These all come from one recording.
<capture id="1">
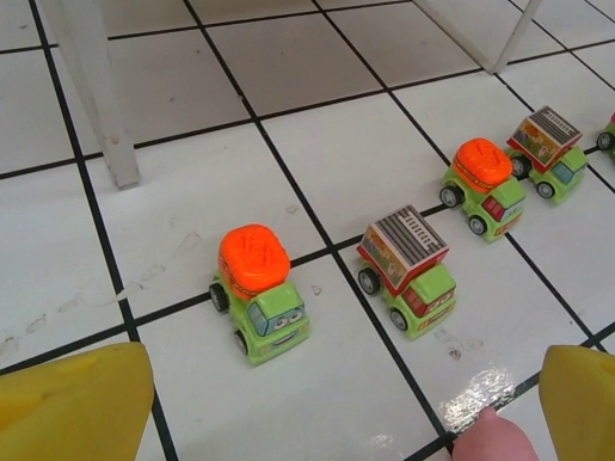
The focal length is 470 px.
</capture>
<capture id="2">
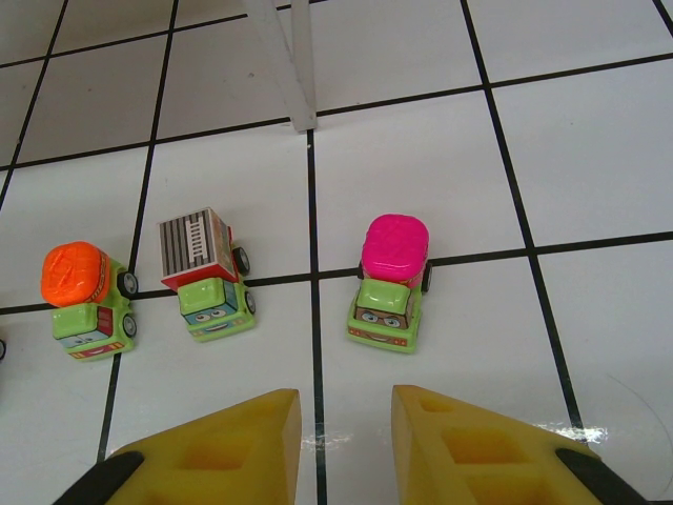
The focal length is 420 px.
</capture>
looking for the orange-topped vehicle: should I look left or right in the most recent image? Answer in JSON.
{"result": "left"}
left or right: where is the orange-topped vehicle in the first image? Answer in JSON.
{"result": "right"}
